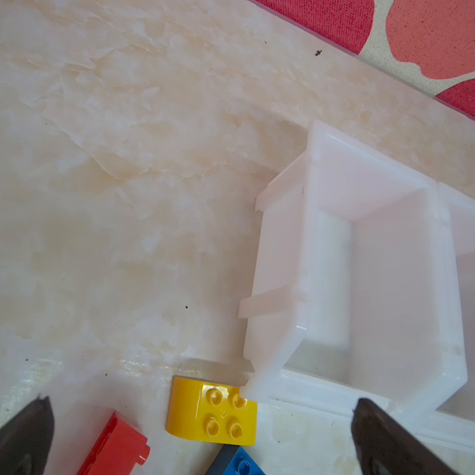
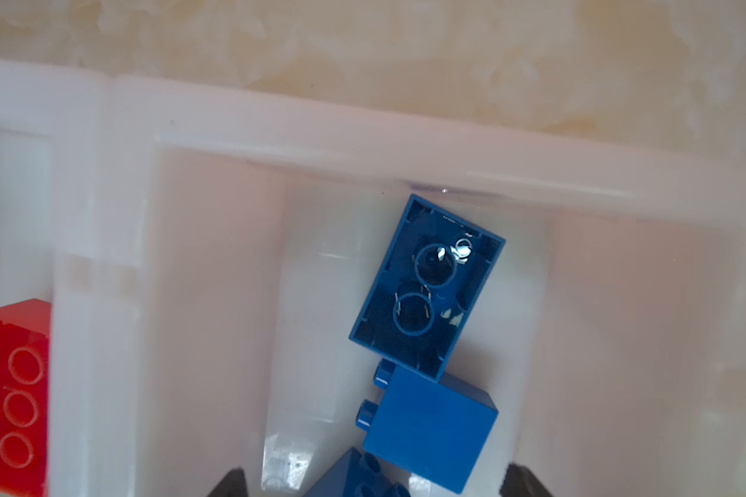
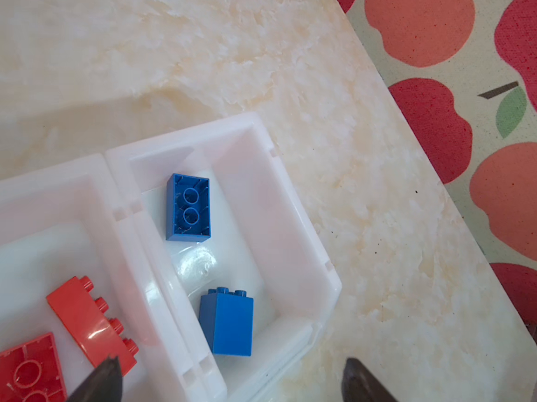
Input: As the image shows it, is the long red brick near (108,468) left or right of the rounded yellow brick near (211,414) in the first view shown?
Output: left
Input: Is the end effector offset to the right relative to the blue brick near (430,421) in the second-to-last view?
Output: nope
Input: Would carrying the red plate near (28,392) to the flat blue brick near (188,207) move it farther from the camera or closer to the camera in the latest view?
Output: farther
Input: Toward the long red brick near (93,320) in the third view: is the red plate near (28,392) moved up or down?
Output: up
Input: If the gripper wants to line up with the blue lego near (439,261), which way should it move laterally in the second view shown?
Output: right
